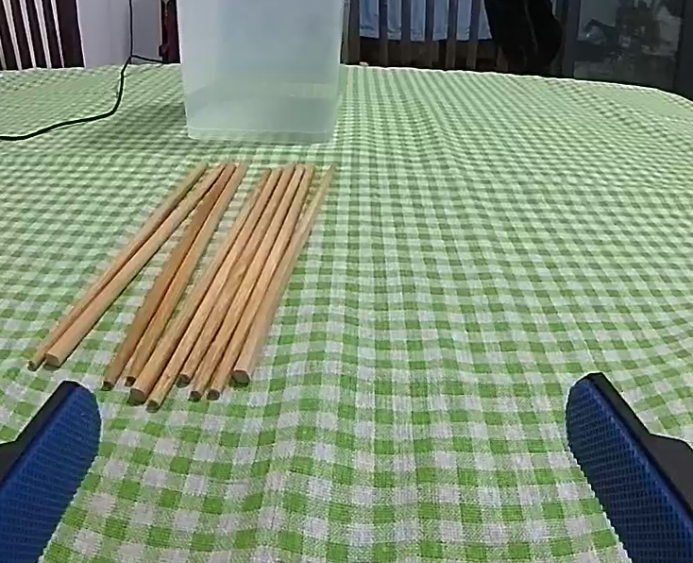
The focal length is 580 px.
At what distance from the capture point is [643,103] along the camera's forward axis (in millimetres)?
697

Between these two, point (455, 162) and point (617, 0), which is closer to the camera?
point (455, 162)

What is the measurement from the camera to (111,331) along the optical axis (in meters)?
0.239

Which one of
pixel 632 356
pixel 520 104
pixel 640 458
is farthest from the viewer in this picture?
pixel 520 104

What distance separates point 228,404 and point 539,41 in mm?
1231

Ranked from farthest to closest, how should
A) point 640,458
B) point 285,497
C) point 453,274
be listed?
point 453,274 > point 285,497 > point 640,458

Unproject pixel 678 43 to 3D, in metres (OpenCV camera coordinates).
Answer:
(1.445, -0.977, 2.056)

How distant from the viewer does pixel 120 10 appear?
5.826 feet

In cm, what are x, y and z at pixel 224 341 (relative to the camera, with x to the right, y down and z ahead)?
(-4.9, 2.5, 23.2)

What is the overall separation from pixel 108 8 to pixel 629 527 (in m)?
2.052

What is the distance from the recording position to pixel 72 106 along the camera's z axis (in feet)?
1.924

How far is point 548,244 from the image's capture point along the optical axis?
32.4 cm

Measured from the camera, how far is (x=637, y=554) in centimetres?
7.9

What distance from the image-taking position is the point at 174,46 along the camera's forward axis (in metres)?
1.770

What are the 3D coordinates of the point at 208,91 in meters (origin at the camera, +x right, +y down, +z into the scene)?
(-0.116, -0.157, 0.457)

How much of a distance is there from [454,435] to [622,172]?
0.346m

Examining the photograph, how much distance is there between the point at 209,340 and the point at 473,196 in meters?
0.223

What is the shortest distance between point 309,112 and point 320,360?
0.947 ft

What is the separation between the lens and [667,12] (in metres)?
1.994

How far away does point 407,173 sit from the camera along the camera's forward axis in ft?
1.372

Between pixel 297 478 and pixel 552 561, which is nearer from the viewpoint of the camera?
pixel 552 561

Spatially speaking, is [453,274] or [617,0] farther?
[617,0]

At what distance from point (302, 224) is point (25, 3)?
1024mm
